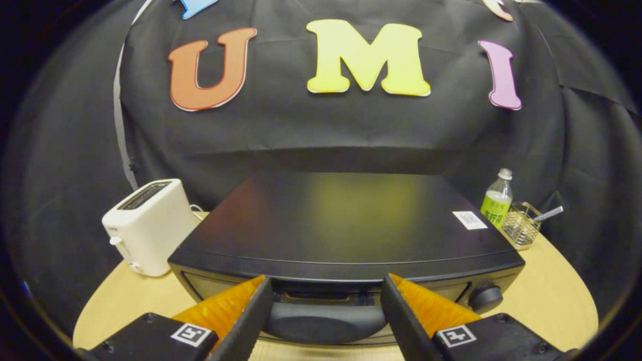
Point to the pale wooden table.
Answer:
(549, 302)

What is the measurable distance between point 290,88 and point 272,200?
0.435m

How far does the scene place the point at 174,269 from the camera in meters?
0.145

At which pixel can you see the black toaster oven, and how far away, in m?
[352,221], 0.205 m

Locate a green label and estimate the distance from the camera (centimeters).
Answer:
(497, 200), 32.4 centimeters

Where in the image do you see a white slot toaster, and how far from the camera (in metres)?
[150,224], 0.311 metres

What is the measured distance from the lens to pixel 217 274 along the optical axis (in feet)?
0.453

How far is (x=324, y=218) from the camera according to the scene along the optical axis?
211mm

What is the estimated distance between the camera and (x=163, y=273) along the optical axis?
317 mm

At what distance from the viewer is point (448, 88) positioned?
51.9cm

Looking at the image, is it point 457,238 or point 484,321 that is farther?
point 457,238

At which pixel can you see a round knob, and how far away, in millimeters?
[486, 298], 120 millimeters

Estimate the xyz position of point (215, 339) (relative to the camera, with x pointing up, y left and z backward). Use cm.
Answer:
(-7.3, 4.5, -5.7)

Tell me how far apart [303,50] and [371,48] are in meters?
0.191

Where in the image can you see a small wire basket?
[522,224]

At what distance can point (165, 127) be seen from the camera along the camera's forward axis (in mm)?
558

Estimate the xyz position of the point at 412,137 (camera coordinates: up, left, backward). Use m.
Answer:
(0.142, -0.255, -0.571)

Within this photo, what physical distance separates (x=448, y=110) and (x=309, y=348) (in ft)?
2.344

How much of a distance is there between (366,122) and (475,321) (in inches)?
22.51

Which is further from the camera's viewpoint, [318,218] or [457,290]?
[318,218]

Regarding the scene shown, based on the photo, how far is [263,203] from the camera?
24.3 cm

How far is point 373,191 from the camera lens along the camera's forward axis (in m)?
0.267
